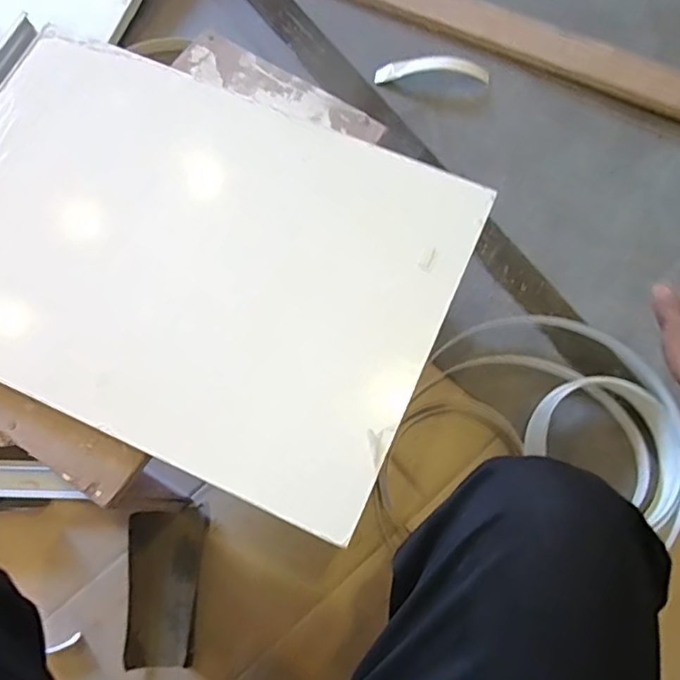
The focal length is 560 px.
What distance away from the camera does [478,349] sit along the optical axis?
0.746 meters

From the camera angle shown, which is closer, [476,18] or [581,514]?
[581,514]

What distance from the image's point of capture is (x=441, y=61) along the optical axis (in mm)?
884

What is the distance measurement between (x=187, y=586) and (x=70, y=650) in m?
0.148

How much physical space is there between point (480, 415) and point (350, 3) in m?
0.699

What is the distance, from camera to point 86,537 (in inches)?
27.24

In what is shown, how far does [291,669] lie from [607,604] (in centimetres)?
42.3

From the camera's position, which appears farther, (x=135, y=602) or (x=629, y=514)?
(x=135, y=602)

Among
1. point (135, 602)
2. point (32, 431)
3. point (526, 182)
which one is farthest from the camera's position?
point (526, 182)

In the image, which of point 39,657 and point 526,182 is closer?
point 39,657

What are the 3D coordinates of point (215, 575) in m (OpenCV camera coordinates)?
(-0.151, 0.286, 0.682)

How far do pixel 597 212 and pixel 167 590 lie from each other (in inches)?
30.08

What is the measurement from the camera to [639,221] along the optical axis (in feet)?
2.662

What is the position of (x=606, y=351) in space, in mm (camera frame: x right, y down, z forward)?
(350, 15, 736)

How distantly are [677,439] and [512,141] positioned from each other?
47.3 centimetres

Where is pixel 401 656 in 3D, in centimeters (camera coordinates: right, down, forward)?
(4.0, 20.5, 36.3)

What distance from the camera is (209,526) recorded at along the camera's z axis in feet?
2.282

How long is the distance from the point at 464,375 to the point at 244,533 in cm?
34.5

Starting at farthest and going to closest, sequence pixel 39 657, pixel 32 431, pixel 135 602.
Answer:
pixel 135 602, pixel 32 431, pixel 39 657

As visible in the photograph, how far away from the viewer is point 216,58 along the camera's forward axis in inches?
23.80

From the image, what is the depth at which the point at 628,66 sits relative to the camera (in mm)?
847

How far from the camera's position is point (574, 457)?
2.363 feet

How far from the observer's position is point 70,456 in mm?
490
